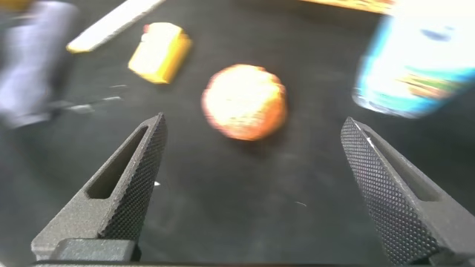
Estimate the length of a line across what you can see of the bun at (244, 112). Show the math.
Actual size ≈ 7.7 cm
Edge pixels: (244, 64), (244, 139)
Size in the image = 139 − 64 = 75 px
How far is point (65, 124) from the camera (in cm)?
34.5
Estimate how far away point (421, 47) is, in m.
0.140
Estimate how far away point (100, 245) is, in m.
0.065
